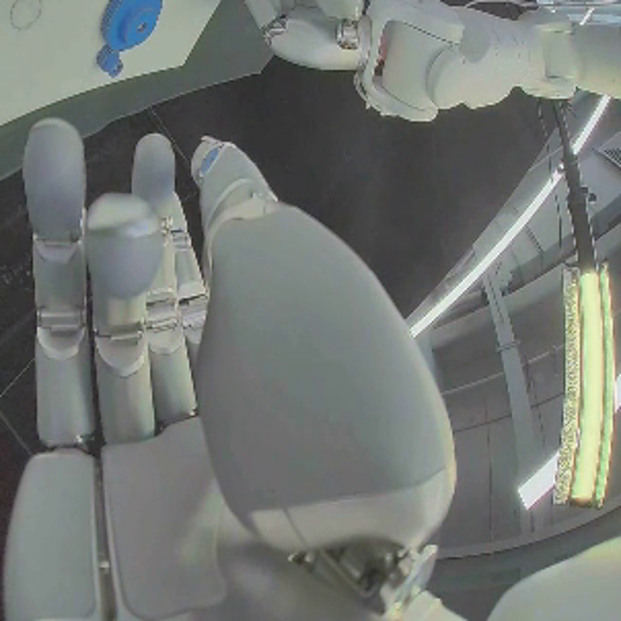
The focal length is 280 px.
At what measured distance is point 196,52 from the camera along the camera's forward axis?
0.992 feet

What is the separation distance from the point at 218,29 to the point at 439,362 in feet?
9.310

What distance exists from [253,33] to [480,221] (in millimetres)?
1020

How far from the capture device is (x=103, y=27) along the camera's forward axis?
12.9 cm

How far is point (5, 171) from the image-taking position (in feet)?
0.463

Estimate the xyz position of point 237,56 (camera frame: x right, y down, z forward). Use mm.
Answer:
(-131, -407, 443)

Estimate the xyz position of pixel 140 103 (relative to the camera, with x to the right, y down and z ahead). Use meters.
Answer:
(-0.233, -0.230, 0.290)

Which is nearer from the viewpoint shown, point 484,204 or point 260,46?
point 260,46

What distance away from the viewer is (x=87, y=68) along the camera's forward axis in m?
0.153

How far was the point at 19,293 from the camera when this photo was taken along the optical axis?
429mm

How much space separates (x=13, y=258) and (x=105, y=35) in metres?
0.638

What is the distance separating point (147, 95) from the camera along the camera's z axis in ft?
0.947

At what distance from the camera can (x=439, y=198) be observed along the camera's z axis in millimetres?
984

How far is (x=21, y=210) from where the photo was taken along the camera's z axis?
42.9 cm

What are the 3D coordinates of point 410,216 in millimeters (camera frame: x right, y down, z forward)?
(394, -273, 1029)

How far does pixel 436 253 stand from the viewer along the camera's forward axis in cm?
112.0

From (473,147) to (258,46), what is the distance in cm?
80.7

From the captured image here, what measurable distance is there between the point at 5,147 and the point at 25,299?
54.0cm

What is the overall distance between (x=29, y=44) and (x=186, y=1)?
0.585ft
